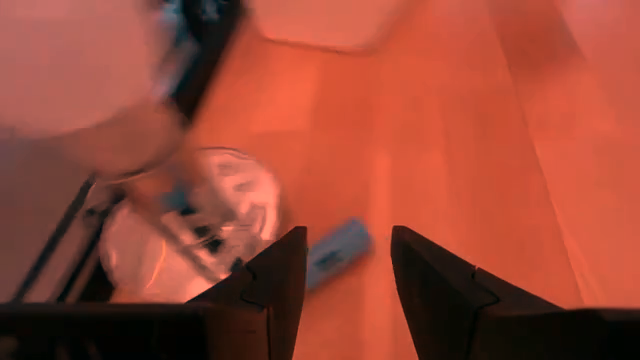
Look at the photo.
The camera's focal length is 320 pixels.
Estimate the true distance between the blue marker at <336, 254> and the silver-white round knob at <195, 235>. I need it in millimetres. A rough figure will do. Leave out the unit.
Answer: 72
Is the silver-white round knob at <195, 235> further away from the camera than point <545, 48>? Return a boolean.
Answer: False
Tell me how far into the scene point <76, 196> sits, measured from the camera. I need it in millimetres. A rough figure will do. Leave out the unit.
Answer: 233
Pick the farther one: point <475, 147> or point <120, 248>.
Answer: point <475, 147>
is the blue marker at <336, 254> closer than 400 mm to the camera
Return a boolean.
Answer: True
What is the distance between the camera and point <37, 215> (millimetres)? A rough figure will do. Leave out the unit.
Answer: 231
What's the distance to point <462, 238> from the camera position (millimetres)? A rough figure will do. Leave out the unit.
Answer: 164
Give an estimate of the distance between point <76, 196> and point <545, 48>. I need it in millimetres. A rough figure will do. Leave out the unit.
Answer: 357
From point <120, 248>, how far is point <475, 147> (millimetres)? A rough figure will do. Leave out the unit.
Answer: 207
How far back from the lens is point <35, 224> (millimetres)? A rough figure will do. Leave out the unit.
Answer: 227
